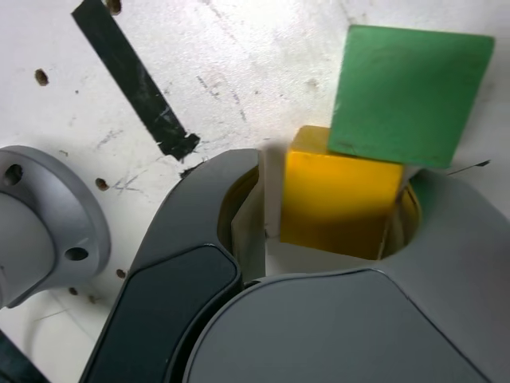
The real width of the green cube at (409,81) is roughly 4cm.
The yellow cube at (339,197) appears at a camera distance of 11cm.
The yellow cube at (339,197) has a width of 4cm.
